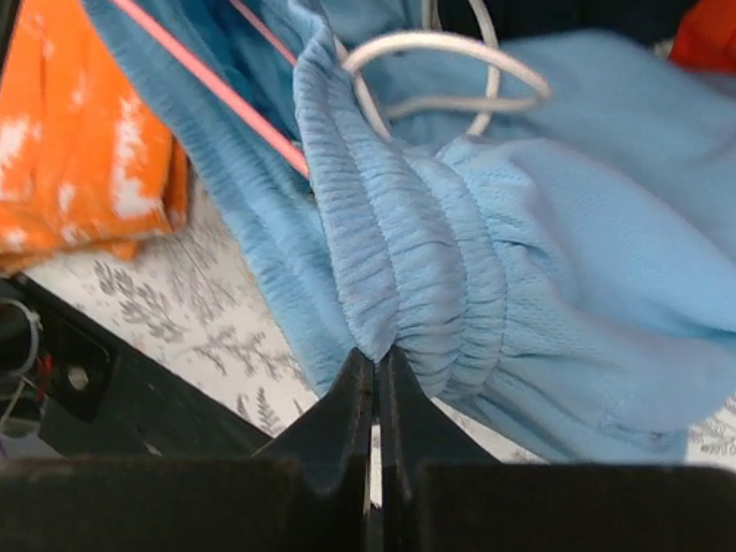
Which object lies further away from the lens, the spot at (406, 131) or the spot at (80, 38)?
the spot at (80, 38)
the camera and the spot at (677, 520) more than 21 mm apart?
yes
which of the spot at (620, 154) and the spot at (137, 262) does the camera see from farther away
the spot at (137, 262)
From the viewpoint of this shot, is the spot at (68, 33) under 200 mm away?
no
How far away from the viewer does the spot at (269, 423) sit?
417 mm
